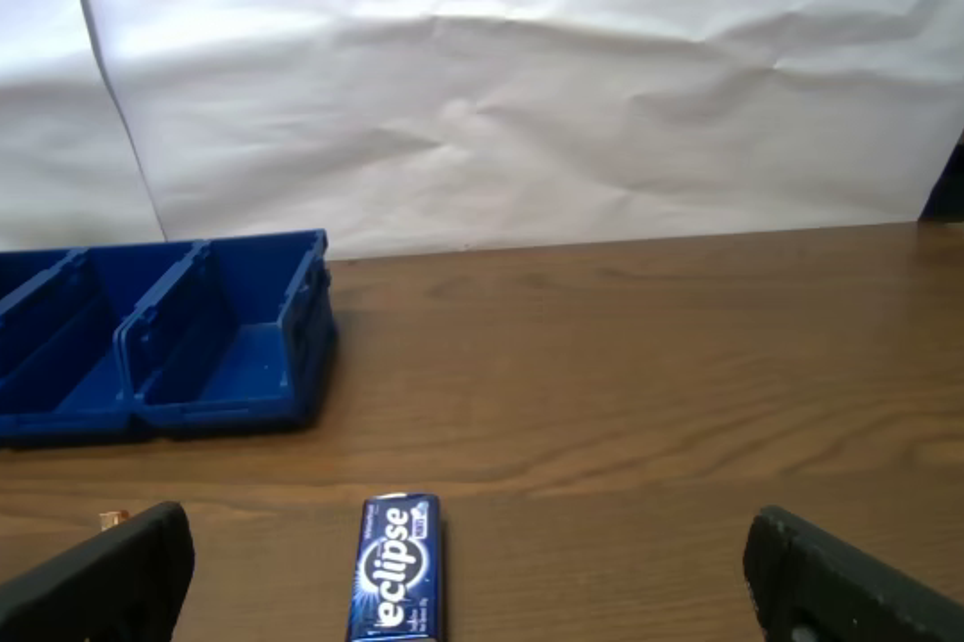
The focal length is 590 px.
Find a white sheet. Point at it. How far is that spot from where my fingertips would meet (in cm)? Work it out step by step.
Where the fingertips would meet: at (474, 506), depth ≈ 9.9 cm
White sheet: at (529, 107), depth ≈ 54.8 cm
Ahead = object depth - fingertip depth = 54.8 - 9.9 = 44.9 cm
Right of the fingertips ≈ 5.3 cm
Down from the fingertips ≈ -23.6 cm
Total distance = √(ahead² + right² + down²) = √(44.9² + 5.3² + (-23.6)²) = 51.0 cm
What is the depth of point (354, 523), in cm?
31.6
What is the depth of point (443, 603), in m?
0.271
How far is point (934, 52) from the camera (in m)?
0.547
